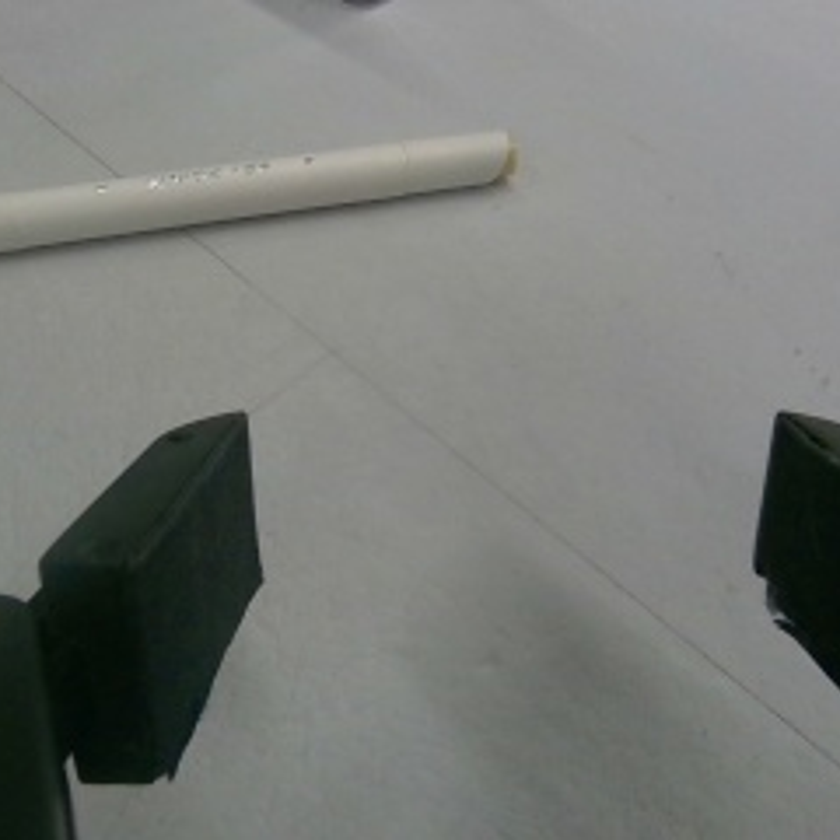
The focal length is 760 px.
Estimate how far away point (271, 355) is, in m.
0.165
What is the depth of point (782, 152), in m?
0.212
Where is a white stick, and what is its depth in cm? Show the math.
Position in the image: (197, 194)
Edges: (194, 168), (202, 227)
Size in pixels = √((202 − 194)² + (227 − 168)²) = 60 px
Actual size ≈ 1.4 cm
Depth = focal length × actual size ÷ size in pixels = 760 × 1.4 ÷ 60 = 17.7 cm
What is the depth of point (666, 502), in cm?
15.0
